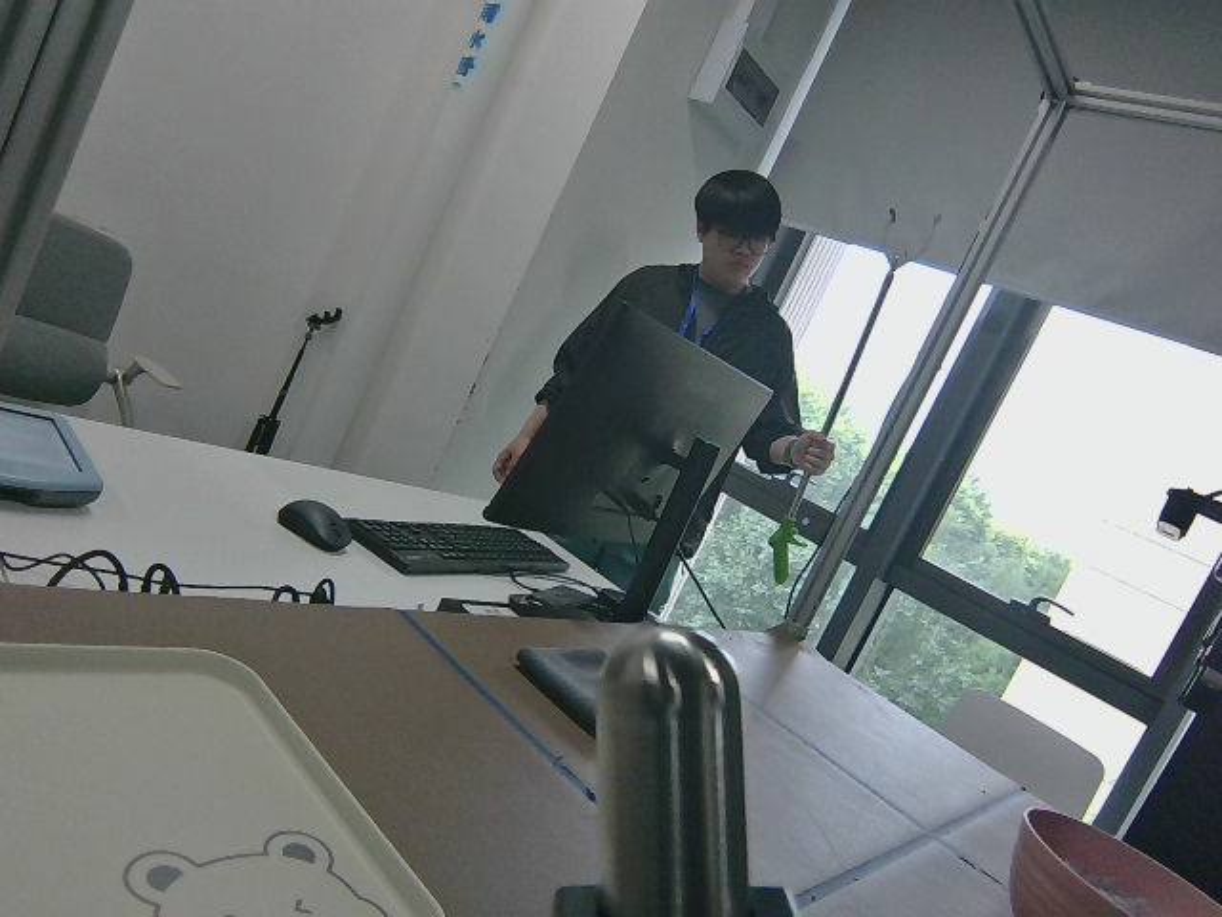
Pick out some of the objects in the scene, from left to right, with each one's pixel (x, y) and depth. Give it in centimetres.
white bear tray: [134, 782], 43.8 cm
black computer mouse: [316, 522], 116.7 cm
black keyboard: [409, 547], 125.7 cm
black computer monitor: [629, 451], 121.9 cm
white chair: [1035, 755], 199.2 cm
pink bowl: [1062, 866], 64.2 cm

